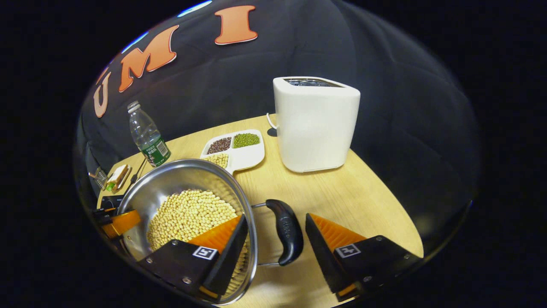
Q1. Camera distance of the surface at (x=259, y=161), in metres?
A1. 0.262

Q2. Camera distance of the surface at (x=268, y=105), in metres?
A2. 0.540

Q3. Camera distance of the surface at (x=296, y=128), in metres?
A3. 0.174

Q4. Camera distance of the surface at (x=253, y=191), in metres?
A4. 0.220

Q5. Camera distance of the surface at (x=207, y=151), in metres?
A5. 0.327

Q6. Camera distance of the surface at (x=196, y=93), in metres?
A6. 0.425

